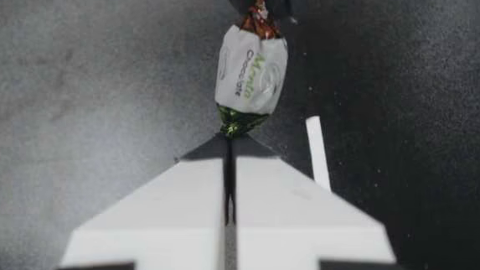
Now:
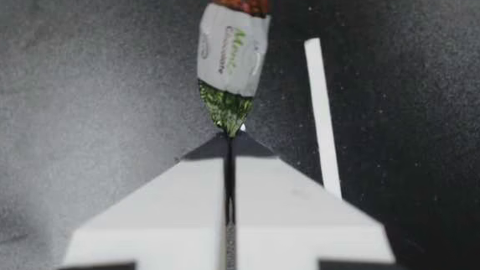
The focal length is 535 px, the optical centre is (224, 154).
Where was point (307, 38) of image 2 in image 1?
[308, 117]
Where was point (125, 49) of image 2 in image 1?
[143, 123]
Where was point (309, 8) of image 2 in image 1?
[309, 88]
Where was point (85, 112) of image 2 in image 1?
[107, 182]
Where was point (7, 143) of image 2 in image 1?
[38, 209]
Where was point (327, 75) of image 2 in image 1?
[327, 151]
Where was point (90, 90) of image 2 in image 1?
[112, 161]
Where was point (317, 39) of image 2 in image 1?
[318, 117]
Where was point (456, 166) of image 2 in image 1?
[444, 237]
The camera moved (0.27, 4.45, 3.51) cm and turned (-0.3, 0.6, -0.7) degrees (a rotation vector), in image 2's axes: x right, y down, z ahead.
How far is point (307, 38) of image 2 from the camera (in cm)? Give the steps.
Match in image 1: (308, 117)
Lens distortion: small
With the camera's turn undone = (308, 117) rotated by (0.3, -0.6, 0.7) degrees = (303, 115)
Disparity in y = 115 - 38 = 77 px
Pixels from centre = 115 - 154 = -39 px
Depth = (focal length * move down - pixels from centre * move ahead) / disparity = (535 * 4.45 - (-39) * 3.51) / 77 = (2380.75 - (-136.89)) / 77 = 2517.64 / 77 = 32.7 cm
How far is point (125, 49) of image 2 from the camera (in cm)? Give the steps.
Match in image 1: (143, 123)
Lens distortion: small
With the camera's turn undone = (143, 123) rotated by (0.3, -0.6, 0.7) degrees = (138, 119)
Disparity in y = 119 - 49 = 70 px
Pixels from centre = 119 - 154 = -35 px
Depth = (focal length * move down - pixels from centre * move ahead) / disparity = (535 * 4.45 - (-35) * 3.51) / 70 = (2380.75 - (-122.85)) / 70 = 2503.6 / 70 = 35.8 cm
